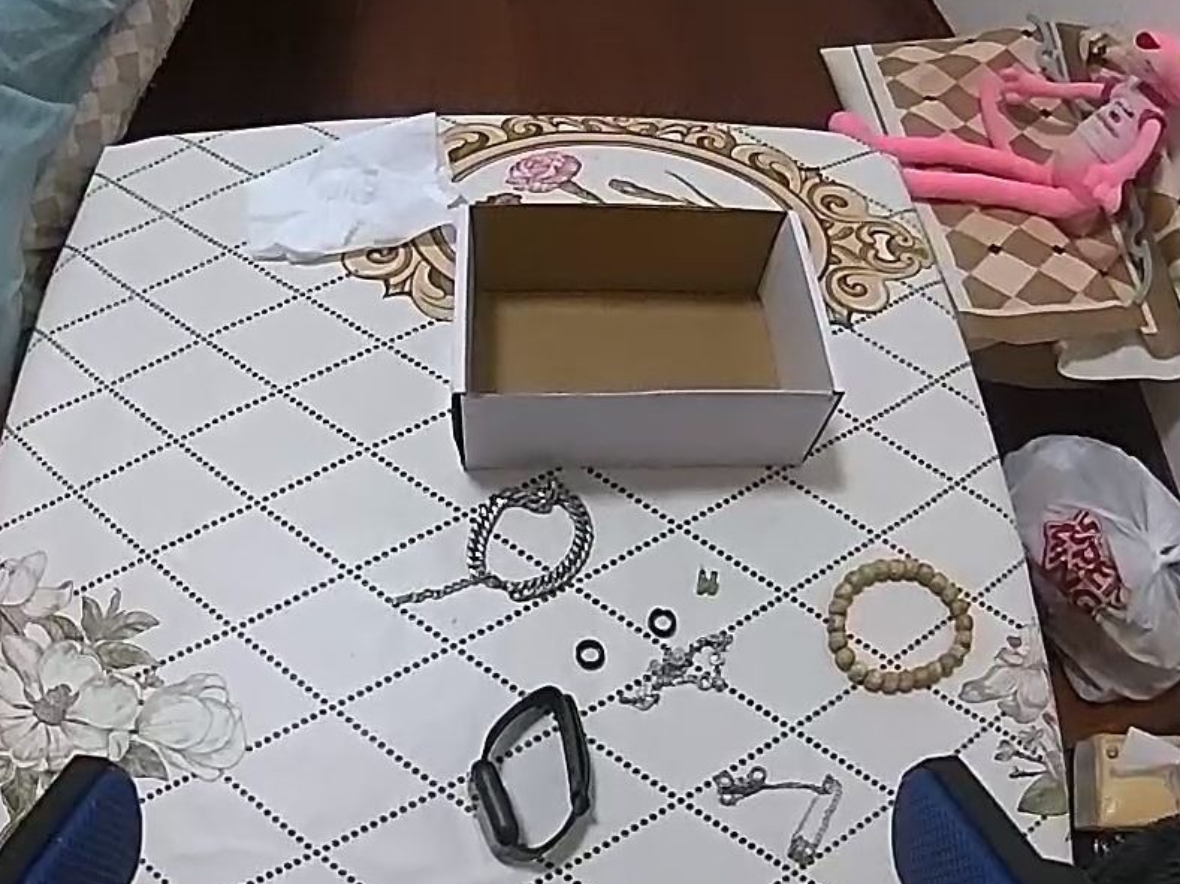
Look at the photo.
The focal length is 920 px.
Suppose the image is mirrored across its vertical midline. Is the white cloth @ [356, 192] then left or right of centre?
Right
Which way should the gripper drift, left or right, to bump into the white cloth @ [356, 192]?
Left
